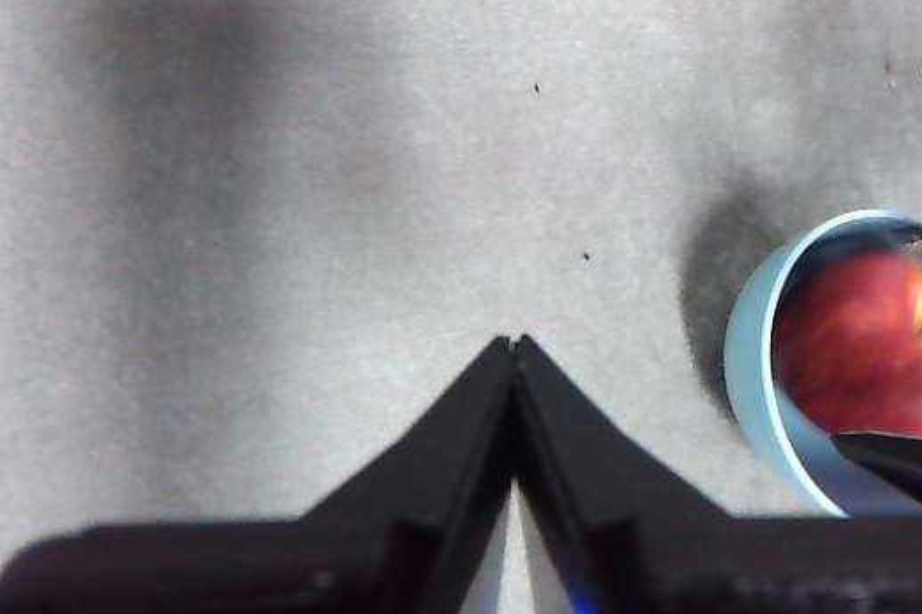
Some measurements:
Scanning the image from left to right, would you reach the apple at (876, 340) after or before the gripper? after
In the picture, is moving to the bowl at (796, 447) from the centre a move away from or towards the right edge? towards
